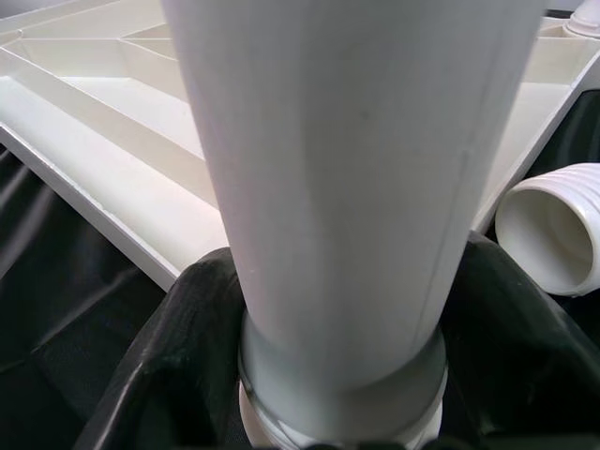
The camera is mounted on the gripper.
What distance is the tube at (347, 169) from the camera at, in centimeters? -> Approx. 5 cm
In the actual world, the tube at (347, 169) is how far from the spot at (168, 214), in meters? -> Approx. 0.16 m
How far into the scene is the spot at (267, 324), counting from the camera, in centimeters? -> Approx. 6 cm
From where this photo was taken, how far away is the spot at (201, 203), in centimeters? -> Approx. 20 cm
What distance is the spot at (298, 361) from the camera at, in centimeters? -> Approx. 6 cm
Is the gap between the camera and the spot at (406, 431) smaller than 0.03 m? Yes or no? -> No
